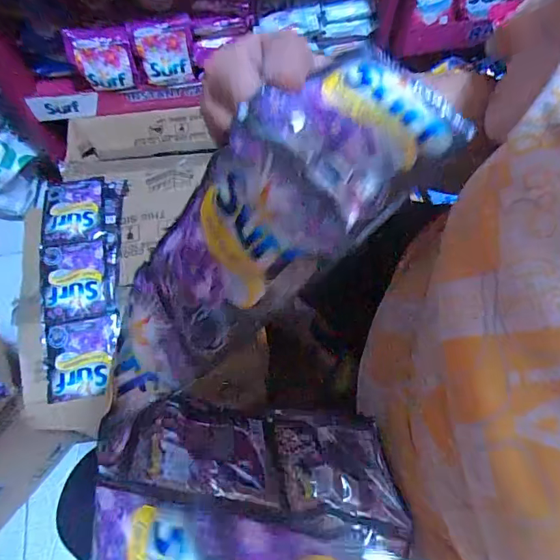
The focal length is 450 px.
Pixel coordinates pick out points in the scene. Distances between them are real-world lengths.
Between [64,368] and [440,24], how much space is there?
77.5 cm

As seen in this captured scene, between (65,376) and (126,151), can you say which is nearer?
(65,376)

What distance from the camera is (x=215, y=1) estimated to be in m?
0.68

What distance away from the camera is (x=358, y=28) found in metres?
0.72

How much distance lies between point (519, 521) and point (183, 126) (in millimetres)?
753

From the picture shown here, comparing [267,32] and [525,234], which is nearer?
[525,234]

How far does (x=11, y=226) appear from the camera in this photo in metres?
0.97

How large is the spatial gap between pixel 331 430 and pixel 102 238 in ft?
1.40

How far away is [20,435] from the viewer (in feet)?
1.97

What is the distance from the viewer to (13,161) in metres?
0.85

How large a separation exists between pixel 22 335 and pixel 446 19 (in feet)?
2.61

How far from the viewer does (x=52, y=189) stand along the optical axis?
0.67m

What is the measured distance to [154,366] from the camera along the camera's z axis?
0.25m

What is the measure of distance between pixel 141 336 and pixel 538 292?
204mm

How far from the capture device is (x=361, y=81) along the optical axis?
0.24 meters

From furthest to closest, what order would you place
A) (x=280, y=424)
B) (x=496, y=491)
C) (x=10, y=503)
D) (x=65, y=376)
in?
(x=10, y=503), (x=65, y=376), (x=280, y=424), (x=496, y=491)

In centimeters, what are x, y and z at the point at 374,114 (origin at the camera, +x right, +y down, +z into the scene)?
(4.9, -8.6, 23.2)

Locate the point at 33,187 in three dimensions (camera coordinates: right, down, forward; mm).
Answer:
(-535, -200, 967)

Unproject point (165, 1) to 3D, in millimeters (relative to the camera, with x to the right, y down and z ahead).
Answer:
(-173, -420, 673)

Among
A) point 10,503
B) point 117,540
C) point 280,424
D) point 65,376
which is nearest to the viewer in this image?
point 117,540

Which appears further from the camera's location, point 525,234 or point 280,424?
point 280,424

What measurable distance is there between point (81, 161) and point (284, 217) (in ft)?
2.09

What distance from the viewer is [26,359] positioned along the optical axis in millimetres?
567
